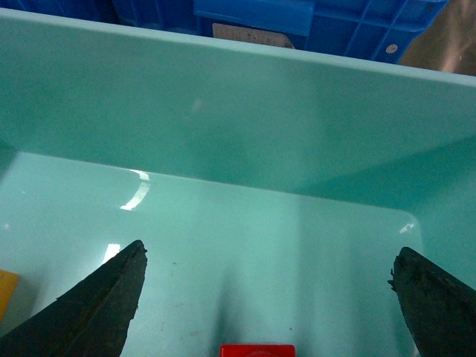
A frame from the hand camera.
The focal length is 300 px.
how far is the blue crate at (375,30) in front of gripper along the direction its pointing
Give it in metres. Approx. 0.22 m
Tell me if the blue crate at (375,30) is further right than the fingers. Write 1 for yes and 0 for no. 1
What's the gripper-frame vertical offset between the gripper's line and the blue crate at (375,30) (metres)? Up by 0.06 m
